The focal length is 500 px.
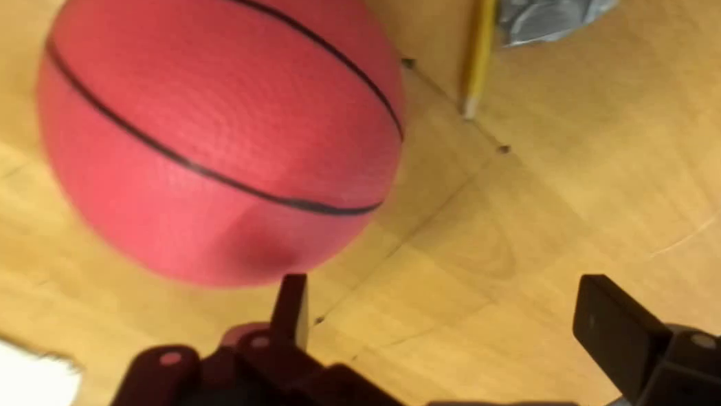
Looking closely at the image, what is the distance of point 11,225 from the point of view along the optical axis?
0.859ft

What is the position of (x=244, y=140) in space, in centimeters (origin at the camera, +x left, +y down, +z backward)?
(3.1, -1.6, -13.3)

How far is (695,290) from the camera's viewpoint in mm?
327

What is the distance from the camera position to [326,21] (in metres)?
0.144

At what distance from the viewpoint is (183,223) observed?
14.0cm

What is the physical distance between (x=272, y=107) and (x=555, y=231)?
0.213m

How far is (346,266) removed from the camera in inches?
11.64

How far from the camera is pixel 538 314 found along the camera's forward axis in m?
0.328

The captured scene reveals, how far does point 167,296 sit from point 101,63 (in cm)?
19.8

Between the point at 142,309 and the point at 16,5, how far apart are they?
17.3 cm

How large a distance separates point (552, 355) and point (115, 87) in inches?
12.87

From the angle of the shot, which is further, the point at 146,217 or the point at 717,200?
the point at 717,200

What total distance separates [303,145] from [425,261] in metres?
0.175

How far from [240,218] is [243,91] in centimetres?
3.5

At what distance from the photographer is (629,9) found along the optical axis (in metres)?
0.230

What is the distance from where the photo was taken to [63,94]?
13.2 centimetres

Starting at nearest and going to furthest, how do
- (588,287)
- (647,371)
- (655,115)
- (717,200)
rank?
(647,371)
(588,287)
(655,115)
(717,200)

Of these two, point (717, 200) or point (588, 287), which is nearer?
point (588, 287)

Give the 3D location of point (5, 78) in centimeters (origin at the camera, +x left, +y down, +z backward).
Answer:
(15.7, -5.5, -22.2)

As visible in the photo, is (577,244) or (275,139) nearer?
(275,139)

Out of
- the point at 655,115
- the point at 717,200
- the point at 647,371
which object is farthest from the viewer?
the point at 717,200

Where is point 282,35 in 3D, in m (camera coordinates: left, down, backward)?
(0.021, -0.044, -0.135)

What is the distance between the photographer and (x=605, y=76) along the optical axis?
0.245 meters
